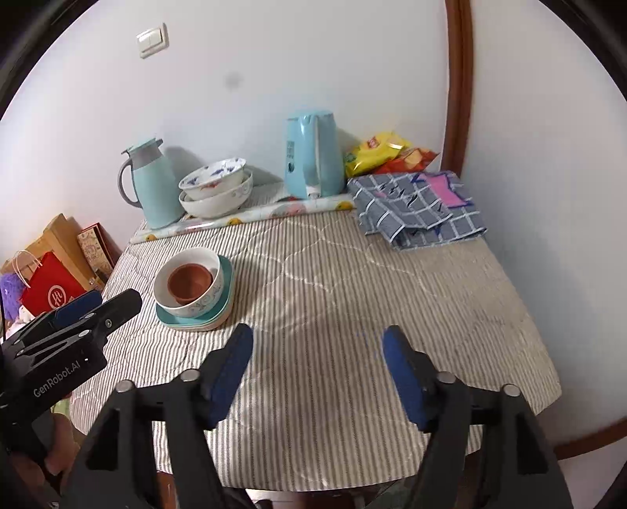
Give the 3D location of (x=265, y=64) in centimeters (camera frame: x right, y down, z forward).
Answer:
(-13.2, -50.3, 43.2)

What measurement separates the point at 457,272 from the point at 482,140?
41.5cm

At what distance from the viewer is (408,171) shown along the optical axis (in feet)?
1.616

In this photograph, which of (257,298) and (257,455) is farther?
(257,298)

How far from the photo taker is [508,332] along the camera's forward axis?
29.2 centimetres

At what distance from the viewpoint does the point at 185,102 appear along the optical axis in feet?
1.509

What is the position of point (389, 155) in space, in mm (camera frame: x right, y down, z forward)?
(172, -272, 526)

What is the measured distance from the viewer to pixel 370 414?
0.249 meters

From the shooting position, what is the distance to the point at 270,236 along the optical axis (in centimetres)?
49.1

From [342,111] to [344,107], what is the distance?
0.014 metres

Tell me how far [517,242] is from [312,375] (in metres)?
0.548

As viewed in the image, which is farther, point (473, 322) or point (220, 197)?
point (220, 197)

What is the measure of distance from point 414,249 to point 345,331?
215 millimetres

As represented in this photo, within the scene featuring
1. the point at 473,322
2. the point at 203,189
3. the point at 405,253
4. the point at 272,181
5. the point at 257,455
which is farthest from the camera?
the point at 272,181

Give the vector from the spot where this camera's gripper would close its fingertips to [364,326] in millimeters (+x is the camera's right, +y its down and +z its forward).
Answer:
(64, 49, 205)

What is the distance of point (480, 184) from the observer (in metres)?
0.547

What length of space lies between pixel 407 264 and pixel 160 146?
71.6cm

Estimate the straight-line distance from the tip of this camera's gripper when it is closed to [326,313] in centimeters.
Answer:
22.9

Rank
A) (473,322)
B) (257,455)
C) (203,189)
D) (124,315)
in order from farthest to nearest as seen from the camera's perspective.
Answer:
(203,189), (473,322), (257,455), (124,315)

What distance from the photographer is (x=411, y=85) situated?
1.603 feet

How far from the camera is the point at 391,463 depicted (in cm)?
20.2

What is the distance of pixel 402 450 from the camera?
211 mm

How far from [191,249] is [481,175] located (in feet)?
2.393

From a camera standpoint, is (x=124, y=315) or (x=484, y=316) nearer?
(x=124, y=315)

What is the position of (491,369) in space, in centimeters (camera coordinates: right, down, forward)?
(25.0, 14.7, 25.9)

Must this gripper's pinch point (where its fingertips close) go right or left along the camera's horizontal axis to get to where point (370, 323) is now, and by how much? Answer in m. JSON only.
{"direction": "right", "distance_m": 0.073}

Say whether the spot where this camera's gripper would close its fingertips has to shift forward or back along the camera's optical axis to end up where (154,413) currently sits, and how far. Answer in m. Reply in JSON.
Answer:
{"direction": "back", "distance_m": 0.074}
